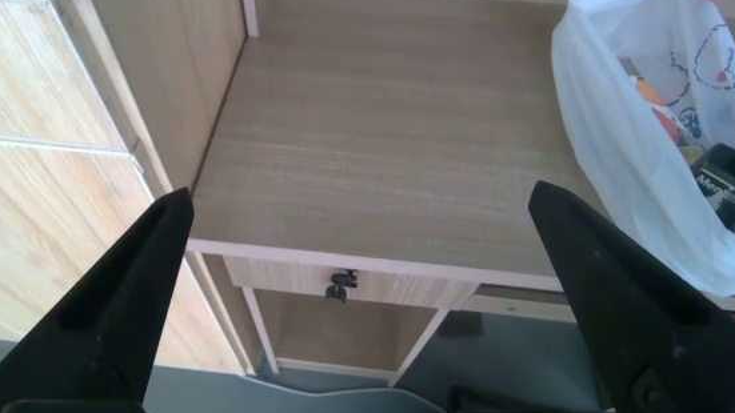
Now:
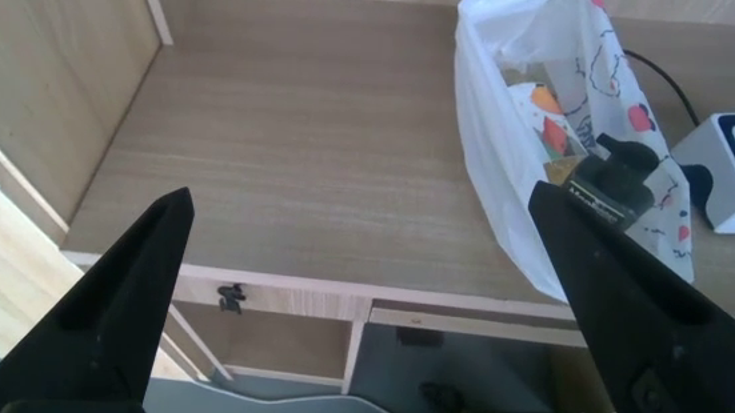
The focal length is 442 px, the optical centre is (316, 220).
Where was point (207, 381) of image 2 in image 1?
[254, 375]
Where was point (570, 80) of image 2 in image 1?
[665, 74]
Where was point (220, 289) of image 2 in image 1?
[334, 276]
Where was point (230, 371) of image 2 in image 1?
[279, 364]
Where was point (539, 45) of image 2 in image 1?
[629, 40]
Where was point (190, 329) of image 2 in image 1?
[259, 321]
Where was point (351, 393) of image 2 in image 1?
[397, 386]
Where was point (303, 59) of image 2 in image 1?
[389, 52]
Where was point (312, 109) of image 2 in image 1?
[407, 101]
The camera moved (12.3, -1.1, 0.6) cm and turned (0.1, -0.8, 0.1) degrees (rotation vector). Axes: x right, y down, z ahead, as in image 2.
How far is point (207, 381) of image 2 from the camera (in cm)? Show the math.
In image 1: (254, 375)
Lens distortion: small
Corrected for the turn = (254, 375) rotated by (-0.1, 0.8, -0.1) degrees = (261, 376)
Parallax in x = 261 - 207 = 54 px
Pixels from centre = 261 - 316 = -55 px
Depth = (focal length * move right - pixels from centre * move ahead) / parallax = (442 * 12.3 - (-55) * 0.6) / 54 = (5436.6 - (-33)) / 54 = 5469.6 / 54 = 101.3 cm
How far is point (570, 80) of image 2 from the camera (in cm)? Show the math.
In image 1: (665, 74)
Lens distortion: small
Corrected for the turn = (665, 74) rotated by (-0.1, 0.8, -0.1) degrees = (675, 73)
Parallax in x = 675 - 570 = 105 px
Pixels from centre = 675 - 316 = 359 px
Depth = (focal length * move right - pixels from centre * move ahead) / parallax = (442 * 12.3 - 359 * 0.6) / 105 = (5436.6 - 215.4) / 105 = 5221.2 / 105 = 49.7 cm
